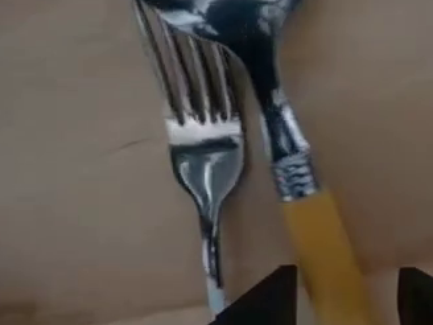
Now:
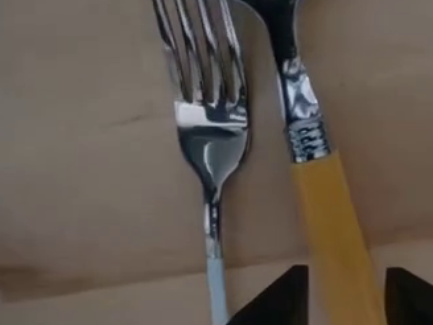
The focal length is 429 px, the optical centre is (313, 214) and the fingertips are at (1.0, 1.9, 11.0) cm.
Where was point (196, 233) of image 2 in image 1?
[196, 263]
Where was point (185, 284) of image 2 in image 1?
[186, 318]
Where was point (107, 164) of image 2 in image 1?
[102, 192]
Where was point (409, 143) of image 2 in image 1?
[414, 156]
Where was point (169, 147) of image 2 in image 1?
[164, 171]
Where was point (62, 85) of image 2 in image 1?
[57, 113]
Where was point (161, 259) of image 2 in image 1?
[160, 292]
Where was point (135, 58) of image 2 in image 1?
[129, 83]
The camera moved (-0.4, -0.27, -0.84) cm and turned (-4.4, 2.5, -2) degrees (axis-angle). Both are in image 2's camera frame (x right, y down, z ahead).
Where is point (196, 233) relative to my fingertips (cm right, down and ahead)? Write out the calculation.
Match in image 1: (196, 263)
Lens distortion: small
With the camera's turn undone = (196, 263) rotated by (4.4, -2.5, 2) degrees = (175, 226)
Disparity in x = 175 - 196 = -21 px
Pixels from centre = 175 - 313 = -138 px
Depth = (focal length * move right - pixels from centre * move ahead) / disparity = (429 * (-0.4) - (-138) * (-0.84)) / (-21) = (-171.6 - 115.92) / (-21) = -287.52 / (-21) = 13.7 cm
Right of the camera = (x - centre x) * depth / focal length = (196 - 313) * 13.7 / 429 = -3.7 cm
Down from the camera = (y - centre y) * depth / focal length = (233 - 214) * 13.7 / 429 = 0.6 cm
From the fingertips = (right, down, depth) - fingertips = (-3.7, 0.6, 13.7) - (1.0, 1.9, 11.0) = (-4.7, -1.3, 2.7) cm
Would closing now pinch that exact spot? no
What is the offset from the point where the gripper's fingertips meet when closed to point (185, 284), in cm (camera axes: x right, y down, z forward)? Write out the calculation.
Match in image 1: (186, 318)
Lens distortion: small
With the camera's turn undone = (186, 318) rotated by (4.4, -2.5, 2) degrees = (164, 280)
Disparity in x = 164 - 185 = -21 px
Pixels from centre = 164 - 313 = -149 px
Depth = (focal length * move right - pixels from centre * move ahead) / disparity = (429 * (-0.4) - (-149) * (-0.84)) / (-21) = (-171.6 - 125.16) / (-21) = -296.76 / (-21) = 14.1 cm
Right of the camera = (x - centre x) * depth / focal length = (185 - 313) * 14.1 / 429 = -4.2 cm
Down from the camera = (y - centre y) * depth / focal length = (284 - 214) * 14.1 / 429 = 2.3 cm
From the fingertips = (right, down, depth) - fingertips = (-4.2, 2.3, 14.1) - (1.0, 1.9, 11.0) = (-5.2, 0.4, 3.1) cm
Would closing now pinch that exact spot? no
